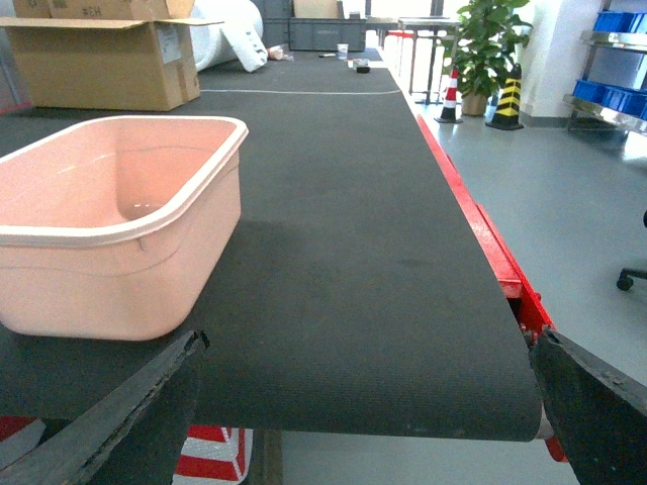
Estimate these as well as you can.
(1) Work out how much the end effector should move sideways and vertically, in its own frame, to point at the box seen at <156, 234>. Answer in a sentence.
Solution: Aligning the claw with the box seen at <156, 234> in the gripper's frame takes 15.5cm left and 8.4cm down.
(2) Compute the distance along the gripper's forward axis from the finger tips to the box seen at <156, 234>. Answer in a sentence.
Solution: Along the gripper's pointing direction, the box seen at <156, 234> lies ahead of the fingertips by 21.3cm.
